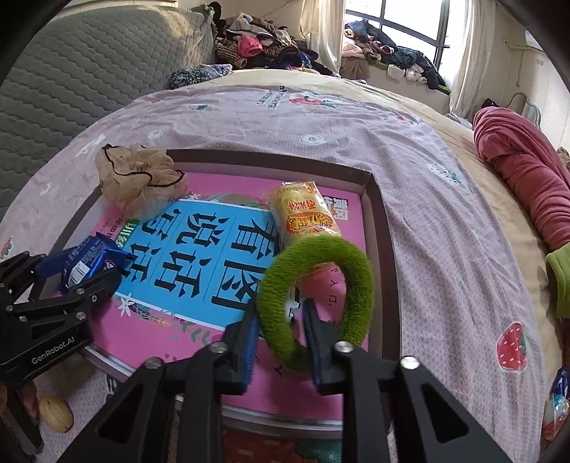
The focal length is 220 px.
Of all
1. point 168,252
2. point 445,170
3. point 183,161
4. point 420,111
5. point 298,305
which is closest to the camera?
point 298,305

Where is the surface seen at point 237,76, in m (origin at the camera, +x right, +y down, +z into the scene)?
(-0.226, -0.866, 0.825)

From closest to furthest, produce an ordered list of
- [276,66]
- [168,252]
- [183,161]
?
[168,252], [183,161], [276,66]

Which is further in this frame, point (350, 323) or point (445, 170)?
point (445, 170)

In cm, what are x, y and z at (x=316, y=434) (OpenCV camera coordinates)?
(1.7, 9.7, 8.3)

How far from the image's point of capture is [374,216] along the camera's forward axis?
18.4cm

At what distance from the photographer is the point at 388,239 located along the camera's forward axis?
0.153 metres

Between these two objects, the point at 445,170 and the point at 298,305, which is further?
the point at 445,170

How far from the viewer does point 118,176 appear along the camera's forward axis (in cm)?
15.4

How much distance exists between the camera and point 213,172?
0.229 m

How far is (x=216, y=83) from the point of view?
0.681m

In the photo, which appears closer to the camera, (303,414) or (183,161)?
(303,414)

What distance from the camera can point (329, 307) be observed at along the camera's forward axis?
0.146 meters

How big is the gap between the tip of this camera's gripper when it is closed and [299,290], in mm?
27

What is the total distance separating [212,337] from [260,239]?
0.284 ft

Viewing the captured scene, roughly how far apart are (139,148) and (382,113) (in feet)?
1.856

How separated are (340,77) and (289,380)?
215.3cm

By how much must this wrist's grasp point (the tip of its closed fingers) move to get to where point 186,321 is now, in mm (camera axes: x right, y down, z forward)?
(-67, 13, 4)

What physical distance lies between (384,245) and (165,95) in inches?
28.76

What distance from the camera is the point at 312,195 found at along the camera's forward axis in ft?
0.574

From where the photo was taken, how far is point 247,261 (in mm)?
166

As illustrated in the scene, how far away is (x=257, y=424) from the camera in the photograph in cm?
8.8

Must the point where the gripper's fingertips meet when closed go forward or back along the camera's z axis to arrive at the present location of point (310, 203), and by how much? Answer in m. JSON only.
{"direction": "forward", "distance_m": 0.040}

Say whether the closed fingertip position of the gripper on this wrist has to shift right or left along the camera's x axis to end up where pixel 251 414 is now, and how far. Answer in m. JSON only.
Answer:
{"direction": "left", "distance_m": 0.020}

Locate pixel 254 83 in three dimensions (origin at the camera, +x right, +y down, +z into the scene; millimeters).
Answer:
(-110, -639, 662)

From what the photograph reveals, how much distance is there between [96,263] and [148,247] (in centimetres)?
5.2

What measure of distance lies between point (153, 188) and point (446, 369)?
0.301m
